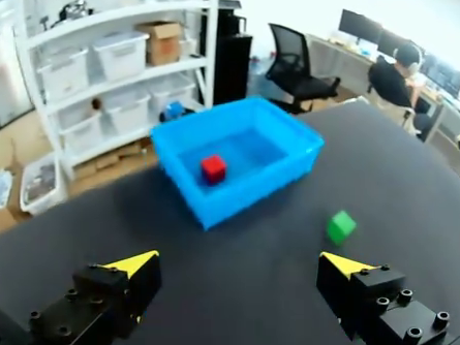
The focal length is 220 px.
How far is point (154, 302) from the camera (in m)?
0.206
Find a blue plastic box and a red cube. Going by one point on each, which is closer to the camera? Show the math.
Blue plastic box: at (267, 149), depth ≈ 41.3 cm
Red cube: at (214, 167), depth ≈ 32.4 cm
Comparison: 32.4 < 41.3
Closer to the camera: red cube
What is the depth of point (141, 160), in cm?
138.9
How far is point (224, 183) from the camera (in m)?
0.344
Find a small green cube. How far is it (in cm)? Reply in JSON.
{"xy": [340, 226], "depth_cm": 27.2}
